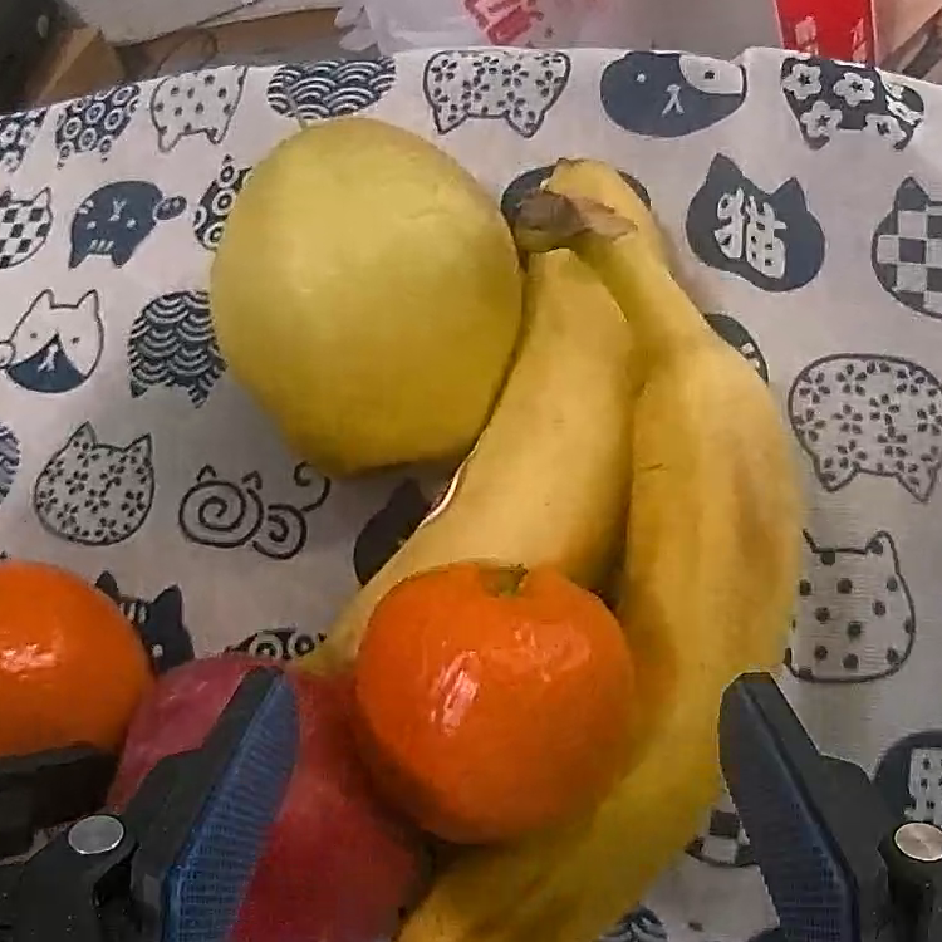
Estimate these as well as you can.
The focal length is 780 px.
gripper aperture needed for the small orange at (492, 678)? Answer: about 44 millimeters
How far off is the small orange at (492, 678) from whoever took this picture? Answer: about 112 millimeters
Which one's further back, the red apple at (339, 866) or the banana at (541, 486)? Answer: the banana
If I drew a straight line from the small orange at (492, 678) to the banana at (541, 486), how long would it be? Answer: about 52 millimeters
